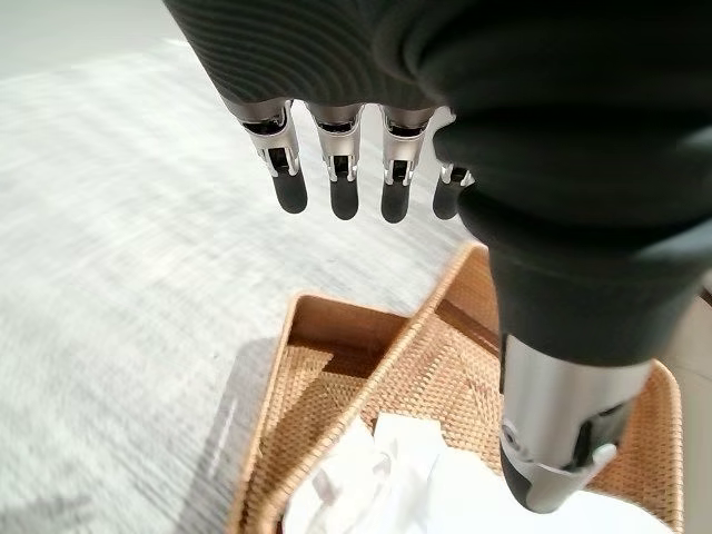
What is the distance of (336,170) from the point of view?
0.16 meters

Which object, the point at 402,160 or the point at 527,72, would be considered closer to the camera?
the point at 527,72

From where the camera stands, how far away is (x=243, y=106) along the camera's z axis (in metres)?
0.10

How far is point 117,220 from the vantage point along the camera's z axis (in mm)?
603

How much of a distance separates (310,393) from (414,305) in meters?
0.28

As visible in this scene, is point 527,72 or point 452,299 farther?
point 452,299

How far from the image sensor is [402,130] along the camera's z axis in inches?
5.06

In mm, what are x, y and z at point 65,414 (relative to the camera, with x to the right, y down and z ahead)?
(-357, 154, 417)

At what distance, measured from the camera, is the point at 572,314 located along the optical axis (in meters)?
0.06

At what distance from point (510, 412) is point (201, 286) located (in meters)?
0.57

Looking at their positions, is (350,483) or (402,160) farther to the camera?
(350,483)

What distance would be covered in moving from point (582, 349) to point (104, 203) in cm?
76.4

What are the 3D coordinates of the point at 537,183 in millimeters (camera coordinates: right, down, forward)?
(28, -16, 55)

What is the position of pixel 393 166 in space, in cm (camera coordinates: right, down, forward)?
(1.3, -5.2, 15.0)

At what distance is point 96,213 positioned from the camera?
1.974 ft

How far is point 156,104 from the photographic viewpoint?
2.742 feet

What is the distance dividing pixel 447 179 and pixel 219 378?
0.45 m

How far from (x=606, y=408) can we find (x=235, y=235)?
663 millimetres

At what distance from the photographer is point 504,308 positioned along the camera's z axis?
0.07 m

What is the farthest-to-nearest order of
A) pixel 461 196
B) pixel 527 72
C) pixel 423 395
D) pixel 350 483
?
pixel 423 395 → pixel 350 483 → pixel 461 196 → pixel 527 72

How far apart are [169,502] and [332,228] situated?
1.724 feet

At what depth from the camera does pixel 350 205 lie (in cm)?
18.3

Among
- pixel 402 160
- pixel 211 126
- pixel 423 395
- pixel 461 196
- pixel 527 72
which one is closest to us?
pixel 527 72
